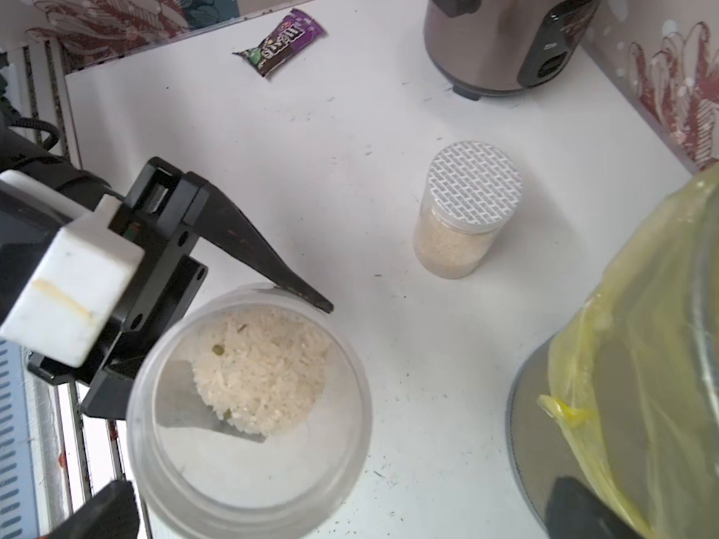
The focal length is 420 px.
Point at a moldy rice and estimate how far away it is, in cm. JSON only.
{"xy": [260, 372], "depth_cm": 18.7}
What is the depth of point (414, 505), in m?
0.38
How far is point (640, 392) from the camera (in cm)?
19.3
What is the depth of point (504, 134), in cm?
54.8
